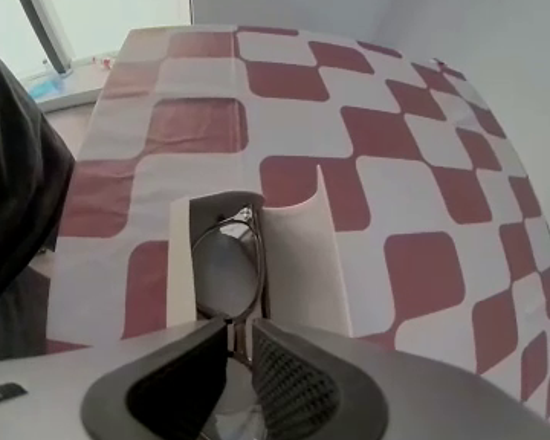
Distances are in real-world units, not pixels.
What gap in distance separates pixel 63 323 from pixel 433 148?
367 millimetres

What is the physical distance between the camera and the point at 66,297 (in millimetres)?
112

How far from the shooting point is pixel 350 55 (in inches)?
10.66

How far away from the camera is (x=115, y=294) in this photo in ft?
0.400

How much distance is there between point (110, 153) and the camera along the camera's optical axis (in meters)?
0.153

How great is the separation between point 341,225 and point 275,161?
71 millimetres

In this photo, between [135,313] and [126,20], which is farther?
[126,20]

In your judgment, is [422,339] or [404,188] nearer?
[422,339]

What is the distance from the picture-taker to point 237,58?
222 mm

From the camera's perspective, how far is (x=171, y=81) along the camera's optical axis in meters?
0.192

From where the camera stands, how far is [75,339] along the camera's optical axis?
10.6 centimetres

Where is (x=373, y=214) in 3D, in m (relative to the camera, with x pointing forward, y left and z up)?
(0.182, -0.079, 0.004)

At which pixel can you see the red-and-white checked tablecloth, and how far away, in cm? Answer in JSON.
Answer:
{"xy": [402, 164], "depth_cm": 21.0}

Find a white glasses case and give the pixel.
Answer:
(313, 255)

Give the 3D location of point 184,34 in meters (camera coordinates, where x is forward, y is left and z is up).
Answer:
(0.226, 0.109, 0.237)

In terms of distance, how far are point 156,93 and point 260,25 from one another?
119.0cm

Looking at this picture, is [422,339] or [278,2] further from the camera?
[278,2]

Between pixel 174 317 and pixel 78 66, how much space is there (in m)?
1.747

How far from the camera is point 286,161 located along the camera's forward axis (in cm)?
18.2
